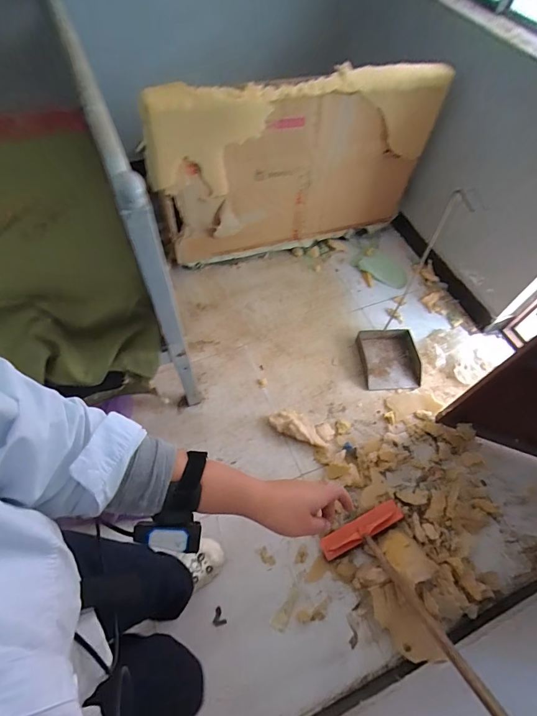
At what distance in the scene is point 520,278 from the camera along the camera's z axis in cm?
140.3

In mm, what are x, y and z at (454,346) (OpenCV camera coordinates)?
(778, -48, 1518)

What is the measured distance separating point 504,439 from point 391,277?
823mm

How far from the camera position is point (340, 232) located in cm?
173.7

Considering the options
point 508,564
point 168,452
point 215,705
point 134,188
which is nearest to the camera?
point 168,452

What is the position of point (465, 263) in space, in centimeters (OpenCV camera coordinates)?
(83.4, -39.9, 153.5)

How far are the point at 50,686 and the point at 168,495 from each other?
0.550 ft

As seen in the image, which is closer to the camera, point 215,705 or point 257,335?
point 215,705

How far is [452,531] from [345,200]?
1.345 meters

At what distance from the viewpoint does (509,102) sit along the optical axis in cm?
132.2

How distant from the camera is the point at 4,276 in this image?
1.311 m

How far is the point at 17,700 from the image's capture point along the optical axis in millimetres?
180

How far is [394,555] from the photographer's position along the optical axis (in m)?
1.066

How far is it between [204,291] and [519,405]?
4.250 feet

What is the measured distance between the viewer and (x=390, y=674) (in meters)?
0.969

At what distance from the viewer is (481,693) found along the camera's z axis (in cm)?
55.5

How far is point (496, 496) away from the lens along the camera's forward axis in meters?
1.237

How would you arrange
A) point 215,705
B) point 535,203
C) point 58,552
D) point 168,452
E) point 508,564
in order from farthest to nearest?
1. point 535,203
2. point 508,564
3. point 215,705
4. point 168,452
5. point 58,552

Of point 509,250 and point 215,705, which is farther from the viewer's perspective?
point 509,250

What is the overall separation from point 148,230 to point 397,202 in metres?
1.393

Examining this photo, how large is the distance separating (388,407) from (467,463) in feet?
1.066

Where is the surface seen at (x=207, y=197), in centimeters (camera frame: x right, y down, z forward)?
(-22.6, -59.1, 133.7)

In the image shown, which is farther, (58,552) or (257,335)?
(257,335)
